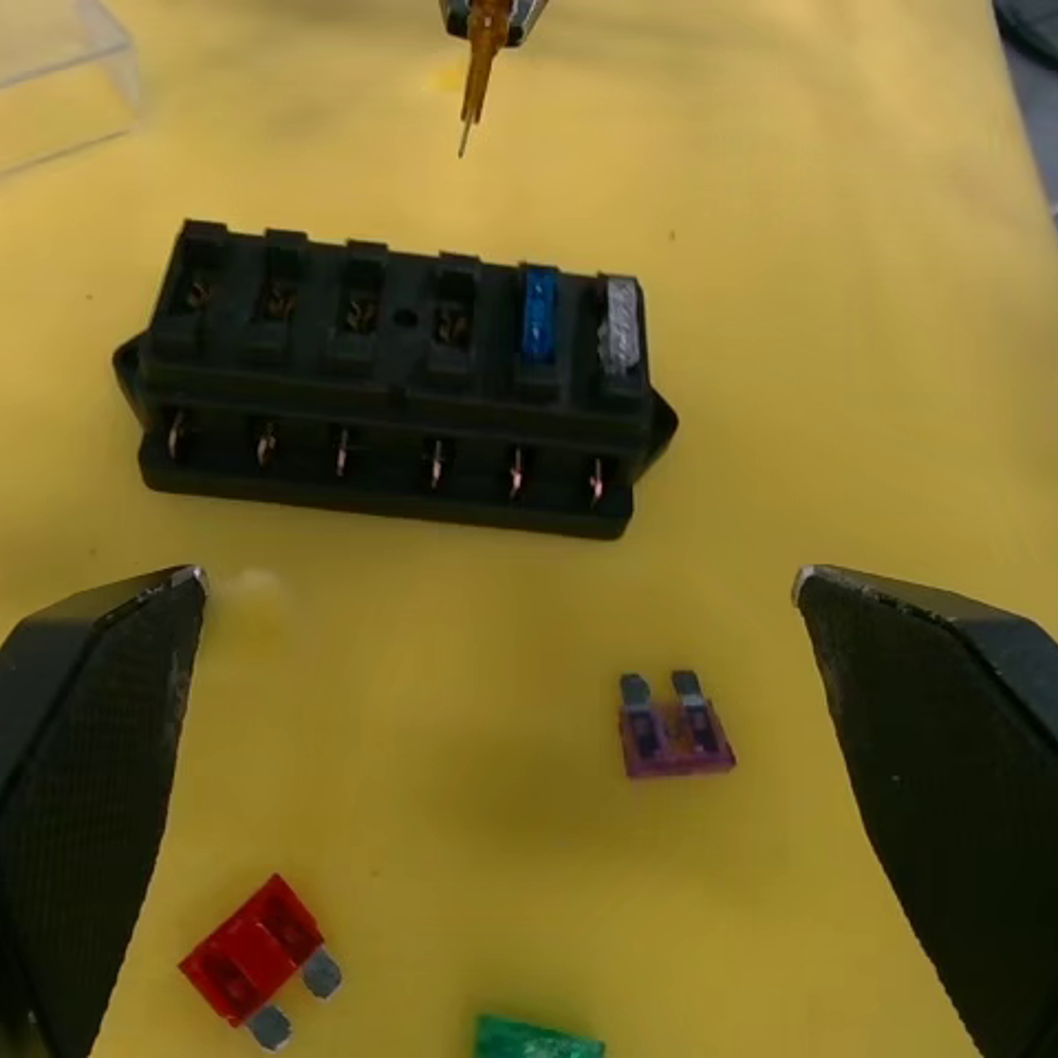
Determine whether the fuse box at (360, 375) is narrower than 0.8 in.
no
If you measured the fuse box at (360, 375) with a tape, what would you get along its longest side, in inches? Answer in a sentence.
The span of the fuse box at (360, 375) along its longest direction is 4.2 in.
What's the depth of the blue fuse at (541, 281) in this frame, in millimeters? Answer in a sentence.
The estimated depth of the blue fuse at (541, 281) from the camera is 154 mm.
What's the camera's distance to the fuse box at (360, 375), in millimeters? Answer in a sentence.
The fuse box at (360, 375) sits 145 mm from the camera.
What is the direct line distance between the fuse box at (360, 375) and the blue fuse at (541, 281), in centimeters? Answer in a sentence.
The real-world distance between the fuse box at (360, 375) and the blue fuse at (541, 281) is approximately 3.8 cm.
